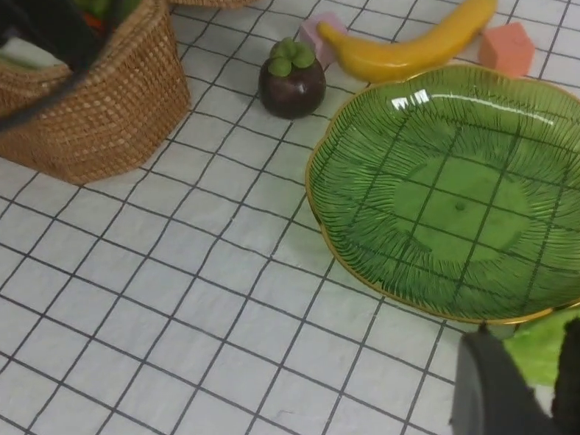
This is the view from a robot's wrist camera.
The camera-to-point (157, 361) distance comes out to 49.9 cm.
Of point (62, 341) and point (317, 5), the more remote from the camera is point (317, 5).
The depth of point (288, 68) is 59.3 cm.
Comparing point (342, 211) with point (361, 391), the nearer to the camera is point (361, 391).
